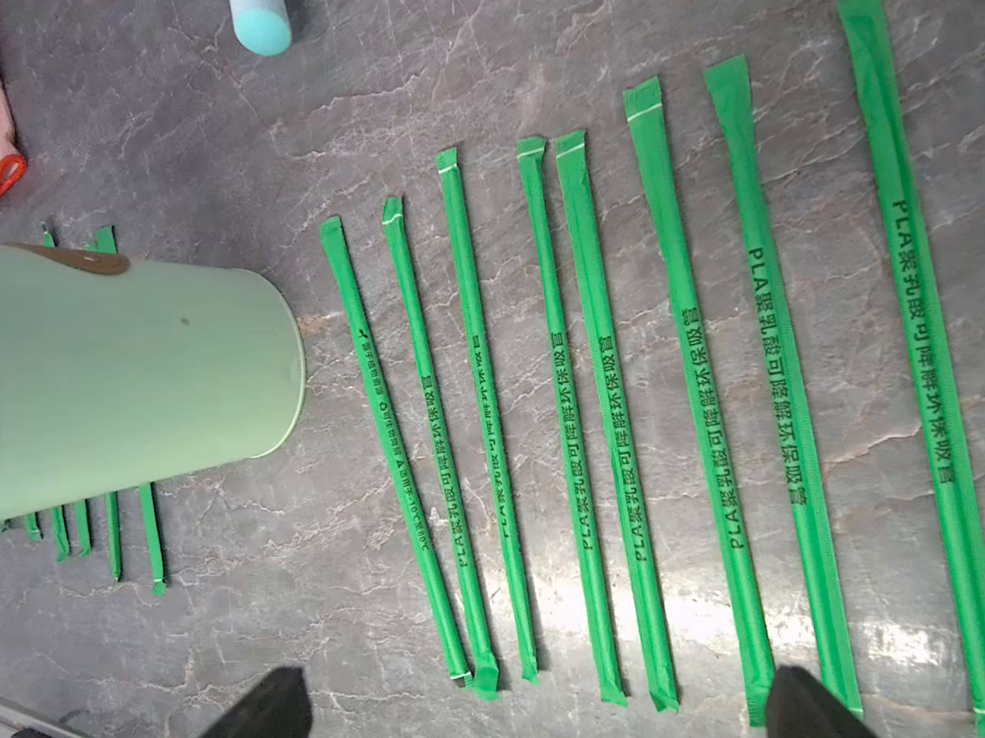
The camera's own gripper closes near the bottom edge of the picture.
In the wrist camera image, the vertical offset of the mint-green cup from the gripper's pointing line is 0.8 cm up.
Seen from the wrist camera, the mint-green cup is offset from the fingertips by 18.2 cm to the left.
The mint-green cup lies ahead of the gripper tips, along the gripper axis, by 10.7 cm.
